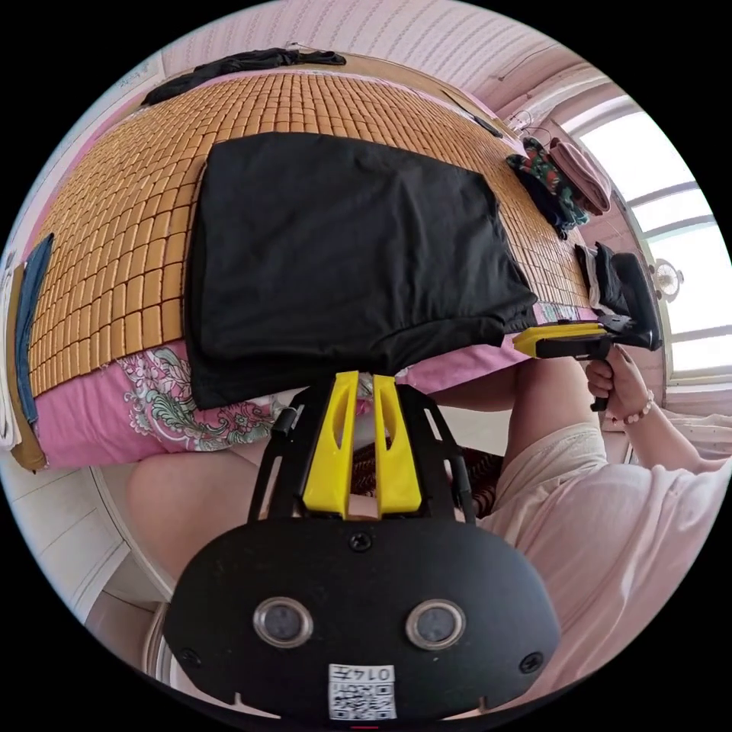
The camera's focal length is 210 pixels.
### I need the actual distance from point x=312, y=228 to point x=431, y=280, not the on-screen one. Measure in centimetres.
It comes to 18.0 cm.

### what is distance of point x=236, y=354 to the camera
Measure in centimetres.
The depth is 19.4 cm.

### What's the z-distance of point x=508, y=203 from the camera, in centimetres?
The camera is 44.0 cm from point x=508, y=203.

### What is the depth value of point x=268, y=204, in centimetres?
The depth is 20.8 cm.

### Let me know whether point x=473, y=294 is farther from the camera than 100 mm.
yep

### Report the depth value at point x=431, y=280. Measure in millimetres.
290 mm, roughly.

